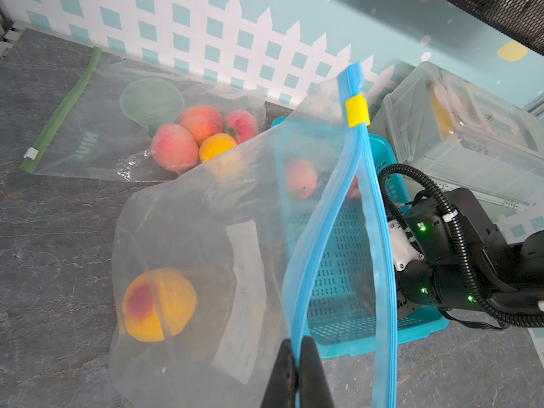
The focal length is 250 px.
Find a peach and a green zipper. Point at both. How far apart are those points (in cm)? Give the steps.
Peach: at (201, 118), depth: about 42.1 cm
Green zipper: at (69, 102), depth: about 40.0 cm
Gap in the image plane: about 20.8 cm
Depth gap = 42.1 - 40.0 = 2.1 cm
Total distance = sqrt(gap in the image plane^2 + depth gap^2) = sqrt(20.8^2 + 2.1^2) = 20.9 cm
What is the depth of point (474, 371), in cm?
48.8
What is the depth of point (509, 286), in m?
0.222
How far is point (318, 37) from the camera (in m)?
0.515
